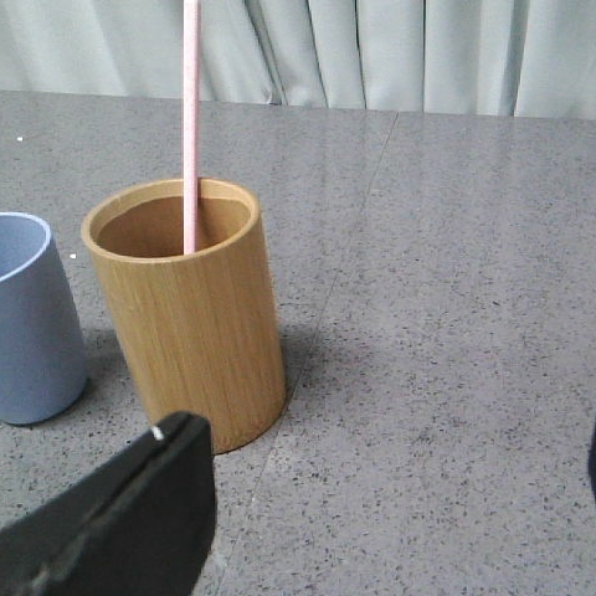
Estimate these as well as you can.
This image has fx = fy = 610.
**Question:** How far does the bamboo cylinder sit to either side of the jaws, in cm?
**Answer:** 9.3 centimetres left, approximately.

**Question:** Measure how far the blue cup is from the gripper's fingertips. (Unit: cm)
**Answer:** Looks like 28.5 centimetres.

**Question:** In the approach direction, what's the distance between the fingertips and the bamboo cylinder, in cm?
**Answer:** 16.3 centimetres in the pointing direction.

